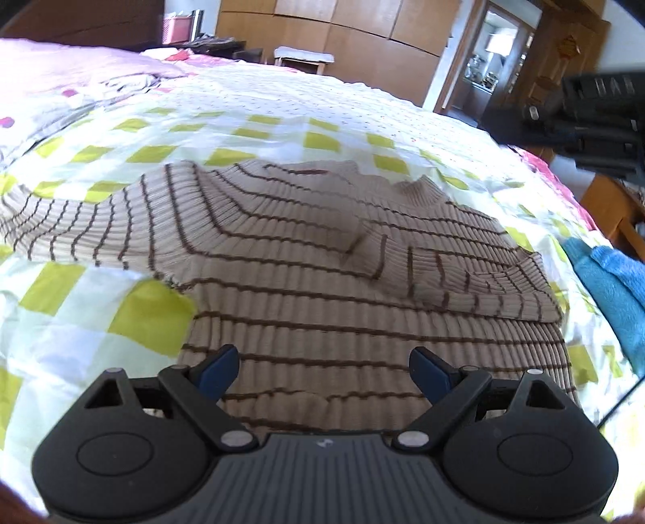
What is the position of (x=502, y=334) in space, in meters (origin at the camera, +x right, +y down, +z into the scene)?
(0.162, 0.049, 0.236)

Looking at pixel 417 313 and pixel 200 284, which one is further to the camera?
pixel 417 313

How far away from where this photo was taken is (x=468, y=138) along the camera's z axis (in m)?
0.813

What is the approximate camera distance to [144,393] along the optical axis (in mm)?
80

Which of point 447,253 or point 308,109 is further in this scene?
point 308,109

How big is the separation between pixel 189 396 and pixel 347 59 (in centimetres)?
230.4

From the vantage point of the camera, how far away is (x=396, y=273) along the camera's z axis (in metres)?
0.253

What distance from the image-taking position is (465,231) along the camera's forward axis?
0.336 m

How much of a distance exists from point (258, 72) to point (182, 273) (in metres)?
0.981

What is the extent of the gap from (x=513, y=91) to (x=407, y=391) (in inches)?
138.00

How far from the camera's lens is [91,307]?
17.4cm

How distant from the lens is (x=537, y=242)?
1.347ft

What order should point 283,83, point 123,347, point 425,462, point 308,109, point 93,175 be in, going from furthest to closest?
point 283,83 → point 308,109 → point 93,175 → point 123,347 → point 425,462

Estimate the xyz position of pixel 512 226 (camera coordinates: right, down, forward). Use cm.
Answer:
(31.4, -9.0, 42.2)

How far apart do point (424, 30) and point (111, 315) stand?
2.401 m

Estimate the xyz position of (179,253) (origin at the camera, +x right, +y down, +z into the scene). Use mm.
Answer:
(-108, -21, 207)

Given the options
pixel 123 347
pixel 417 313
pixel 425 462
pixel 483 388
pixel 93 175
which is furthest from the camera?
pixel 93 175

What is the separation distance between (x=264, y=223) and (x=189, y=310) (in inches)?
3.94

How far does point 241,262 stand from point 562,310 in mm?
396

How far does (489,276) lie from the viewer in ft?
0.964

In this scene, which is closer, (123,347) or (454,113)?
(123,347)

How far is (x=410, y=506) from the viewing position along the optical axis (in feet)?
0.133

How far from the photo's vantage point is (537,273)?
0.296 meters
